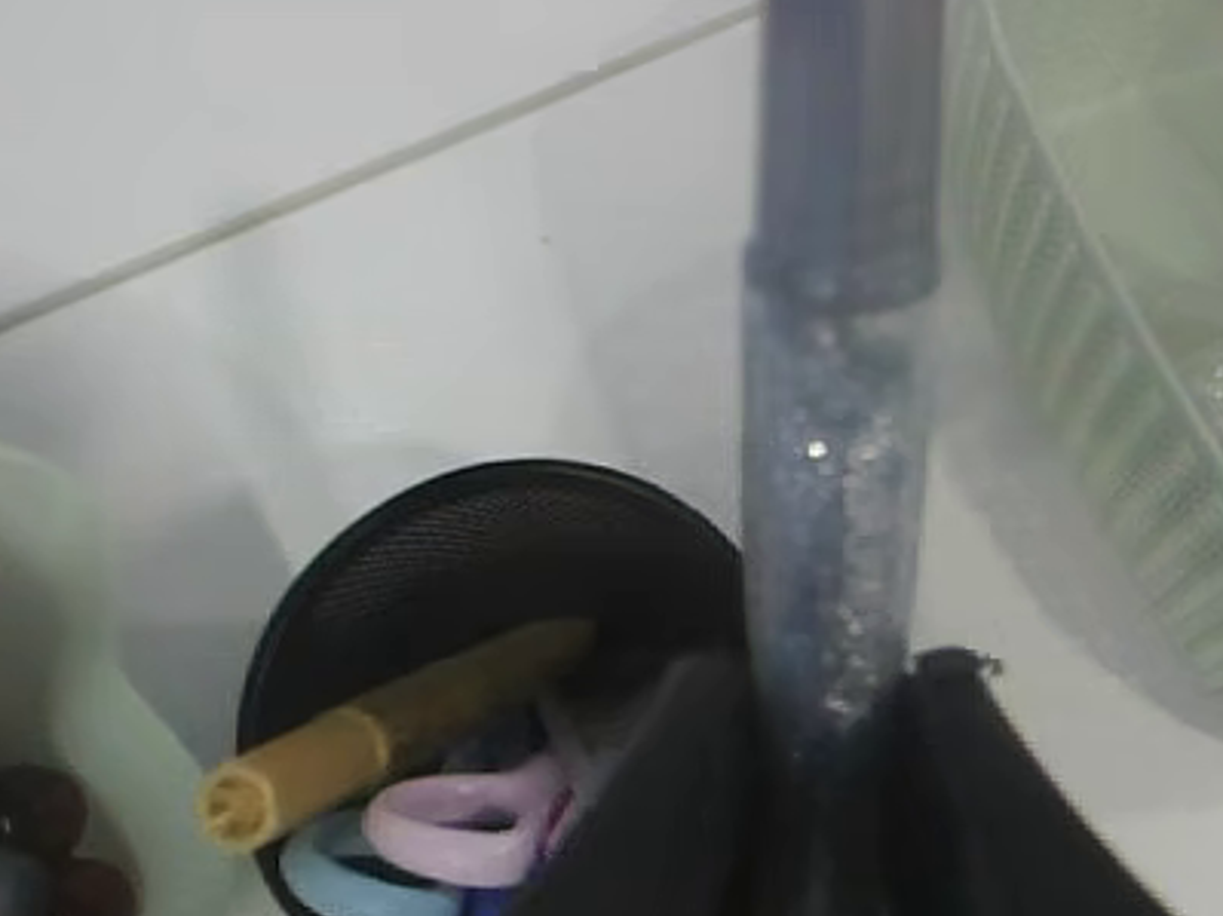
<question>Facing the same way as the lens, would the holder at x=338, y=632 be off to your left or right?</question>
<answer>left</answer>
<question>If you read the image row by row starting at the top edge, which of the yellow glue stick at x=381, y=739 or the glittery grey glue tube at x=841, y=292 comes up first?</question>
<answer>the glittery grey glue tube</answer>
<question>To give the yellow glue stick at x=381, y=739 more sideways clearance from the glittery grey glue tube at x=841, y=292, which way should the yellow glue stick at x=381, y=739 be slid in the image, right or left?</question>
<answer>left</answer>
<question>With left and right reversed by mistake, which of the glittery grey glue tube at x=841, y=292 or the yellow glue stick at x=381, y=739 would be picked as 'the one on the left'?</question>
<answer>the glittery grey glue tube</answer>
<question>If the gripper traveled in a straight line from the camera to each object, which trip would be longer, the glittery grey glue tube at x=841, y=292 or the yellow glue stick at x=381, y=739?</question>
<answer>the yellow glue stick</answer>
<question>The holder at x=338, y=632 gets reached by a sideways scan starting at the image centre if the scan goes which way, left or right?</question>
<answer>left</answer>
